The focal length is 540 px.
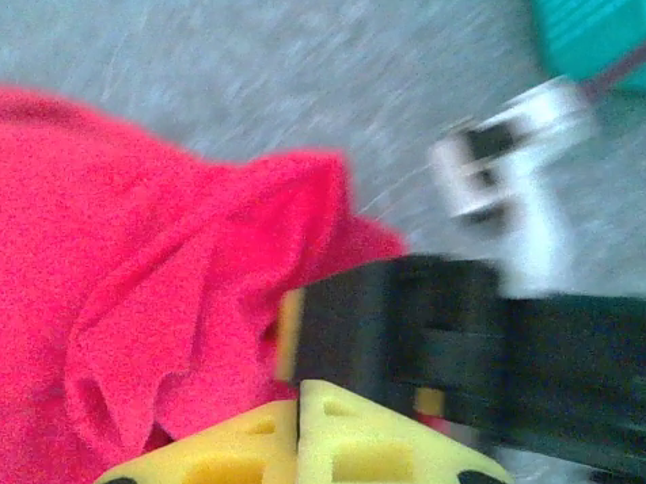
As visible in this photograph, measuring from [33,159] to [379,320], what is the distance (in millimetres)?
170

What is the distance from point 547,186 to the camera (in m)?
0.40

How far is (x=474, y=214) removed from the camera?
0.21 metres

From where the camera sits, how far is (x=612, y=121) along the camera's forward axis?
0.45m

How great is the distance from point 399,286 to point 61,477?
0.17 meters

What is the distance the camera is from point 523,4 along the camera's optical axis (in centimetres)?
42.4

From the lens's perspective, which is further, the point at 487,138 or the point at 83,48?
the point at 83,48

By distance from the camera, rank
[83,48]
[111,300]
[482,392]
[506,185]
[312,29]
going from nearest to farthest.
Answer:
[482,392], [506,185], [111,300], [83,48], [312,29]

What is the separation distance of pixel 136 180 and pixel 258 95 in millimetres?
98

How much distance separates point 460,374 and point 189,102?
20.3 cm

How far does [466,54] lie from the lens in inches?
15.22

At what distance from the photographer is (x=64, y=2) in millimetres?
261

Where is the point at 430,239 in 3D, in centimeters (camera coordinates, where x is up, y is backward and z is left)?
(0.2, -34.7, -6.9)

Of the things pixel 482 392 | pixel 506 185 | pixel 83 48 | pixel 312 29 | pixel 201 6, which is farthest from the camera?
pixel 312 29

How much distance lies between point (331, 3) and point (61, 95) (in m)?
0.18

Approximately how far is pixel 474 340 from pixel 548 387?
0.03 metres

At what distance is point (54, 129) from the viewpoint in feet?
0.78

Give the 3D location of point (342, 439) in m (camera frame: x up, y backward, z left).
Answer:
(-0.026, -0.073, -0.003)

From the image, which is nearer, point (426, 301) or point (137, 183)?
point (426, 301)

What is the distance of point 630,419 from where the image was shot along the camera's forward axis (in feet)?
0.52

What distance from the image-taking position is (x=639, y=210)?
17.73 inches

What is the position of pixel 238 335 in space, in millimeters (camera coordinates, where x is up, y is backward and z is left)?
(-41, -236, 38)

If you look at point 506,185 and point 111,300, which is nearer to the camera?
point 506,185
